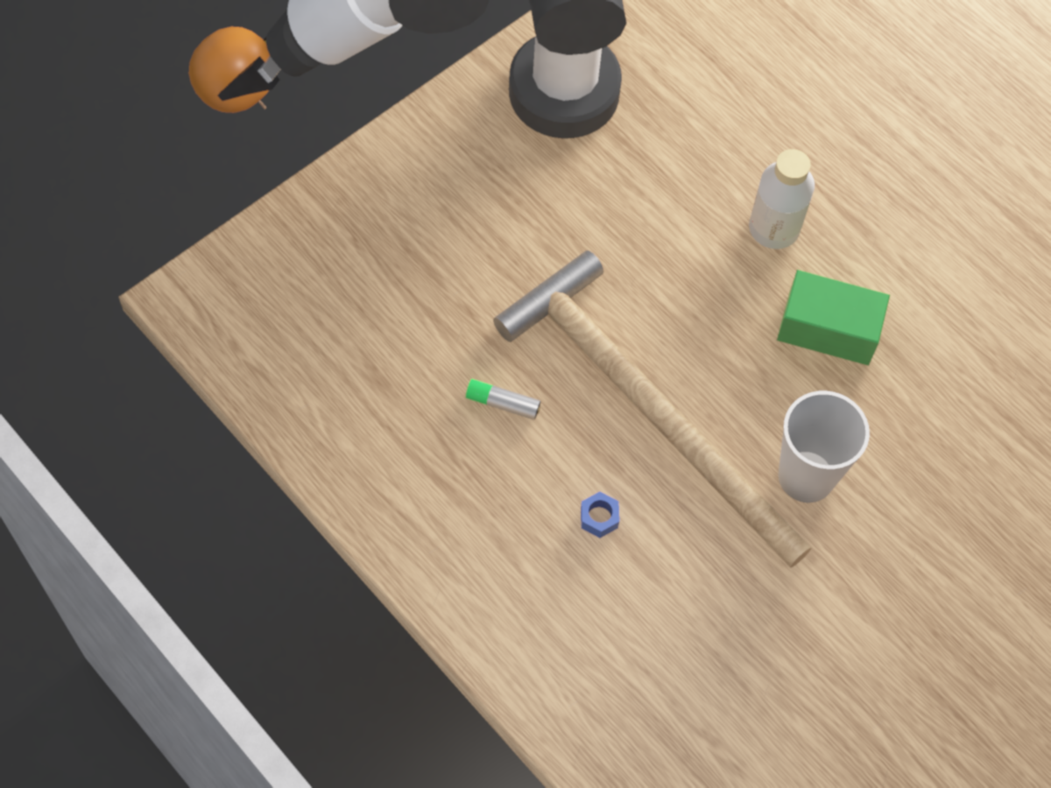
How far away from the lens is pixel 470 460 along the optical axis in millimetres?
1622

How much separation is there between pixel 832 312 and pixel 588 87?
0.319m

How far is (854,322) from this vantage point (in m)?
1.641

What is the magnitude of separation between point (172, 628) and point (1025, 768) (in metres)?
0.703

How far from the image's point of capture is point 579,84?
172.8cm

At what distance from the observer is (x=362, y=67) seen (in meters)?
2.665

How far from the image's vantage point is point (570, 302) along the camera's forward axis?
1667 millimetres

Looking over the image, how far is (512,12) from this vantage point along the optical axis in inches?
106.92

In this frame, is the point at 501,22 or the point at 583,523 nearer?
the point at 583,523

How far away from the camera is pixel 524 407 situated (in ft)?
5.340

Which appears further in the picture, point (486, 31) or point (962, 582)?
point (486, 31)

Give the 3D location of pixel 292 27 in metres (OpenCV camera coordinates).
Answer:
(-0.200, -0.315, 1.588)

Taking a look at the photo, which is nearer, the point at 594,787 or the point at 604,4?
the point at 594,787

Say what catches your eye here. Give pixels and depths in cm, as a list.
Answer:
- nut (603,503): 159.8 cm
- cup (821,441): 161.3 cm

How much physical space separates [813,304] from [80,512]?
2.196ft

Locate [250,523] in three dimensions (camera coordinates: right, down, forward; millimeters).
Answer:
(-351, 164, 2356)

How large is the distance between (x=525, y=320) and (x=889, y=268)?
1.139 feet

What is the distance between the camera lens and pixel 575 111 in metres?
1.743
